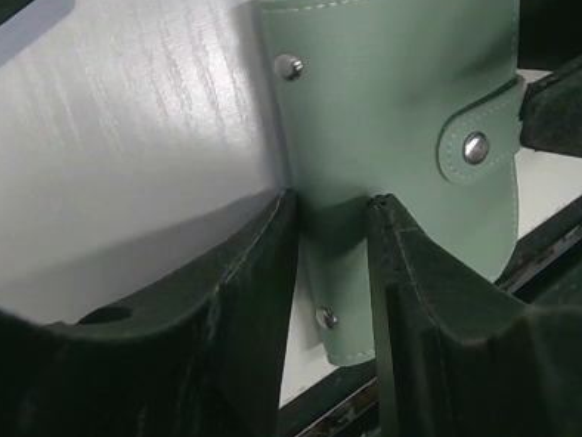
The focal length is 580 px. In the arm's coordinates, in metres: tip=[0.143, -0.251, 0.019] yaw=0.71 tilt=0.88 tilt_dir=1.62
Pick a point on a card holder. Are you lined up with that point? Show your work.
Card holder: pixel (389, 98)
Going straight down, the gripper lands at: (324, 207)
Offset right in the picture ≈ 0.012 m
Offset up in the picture ≈ 0.029 m
Picture right, in the arm's axes = (cos(yaw), sin(yaw)) = (cos(0.71), sin(0.71)) = (0.758, 0.652)
Picture up, in the arm's axes = (-sin(yaw), cos(yaw)) = (-0.652, 0.758)
Move = offset right · picture right + offset up · picture up = 0.012 · (0.758, 0.652) + 0.029 · (-0.652, 0.758) = (-0.010, 0.030) m
New position = tip + move = (0.143, -0.251) + (-0.010, 0.030) = (0.133, -0.221) m
Length of the move = √((-0.010)² + 0.030²) = 0.032 m
Lined up (within 0.02 m)? 0.032 ≥ 0.02, so no
